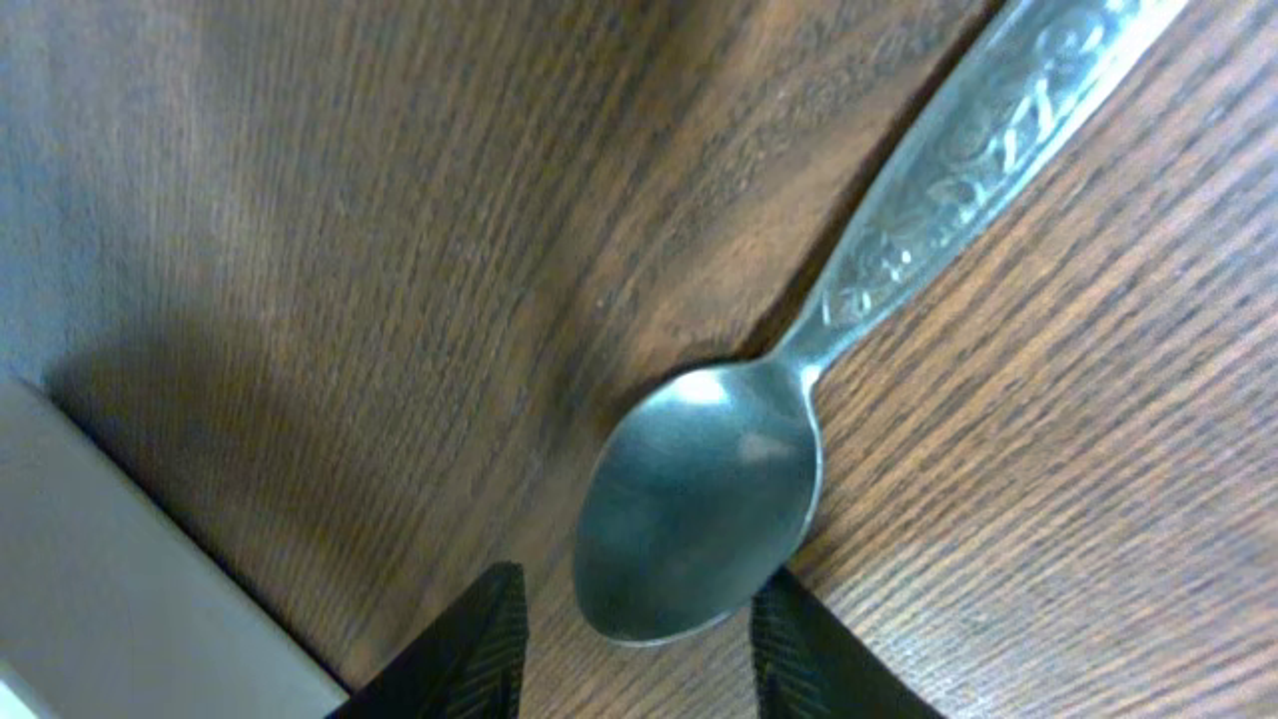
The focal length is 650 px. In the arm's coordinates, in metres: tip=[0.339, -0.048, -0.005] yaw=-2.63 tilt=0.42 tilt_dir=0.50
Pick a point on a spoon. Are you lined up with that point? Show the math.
Spoon: pixel (703, 496)
Where the gripper would land: (637, 586)
Error right in the image ≈ 0.009 m
Error up in the image ≈ 0.018 m
Image right, in the arm's axes = (cos(yaw), sin(yaw)) = (cos(-2.63), sin(-2.63)) = (-0.872, -0.490)
Image up, in the arm's axes = (-sin(yaw), cos(yaw)) = (0.490, -0.872)
Move = error right × image right + error up × image up = 0.009 × (-0.872, -0.490) + 0.018 × (0.490, -0.872) = (0.001, -0.020) m
New position = tip + move = (0.339, -0.048) + (0.001, -0.020) = (0.340, -0.068) m
Distance to move = √(0.001² + (-0.020)²) = 0.02002 m
Lined up (within 0.02 m)? 0.02002 ≥ 0.02, so no
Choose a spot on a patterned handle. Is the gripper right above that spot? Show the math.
Patterned handle: pixel (1059, 48)
Where the gripper would land: (637, 586)
Error right in the image ≈ 0.038 m
Error up in the image ≈ 0.072 m
Image right, in the arm's axes = (cos(yaw), sin(yaw)) = (cos(-2.63), sin(-2.63)) = (-0.872, -0.490)
Image up, in the arm's axes = (-sin(yaw), cos(yaw)) = (0.490, -0.872)
Move = error right × image right + error up × image up = 0.038 × (-0.872, -0.490) + 0.072 × (0.490, -0.872) = (0.002, -0.081) m
New position = tip + move = (0.339, -0.048) + (0.002, -0.081) = (0.341, -0.129) m
Distance to move = √(0.002² + (-0.081)²) = 0.081 m
Lined up (within 0.02 m)? 0.081 ≥ 0.02, so no
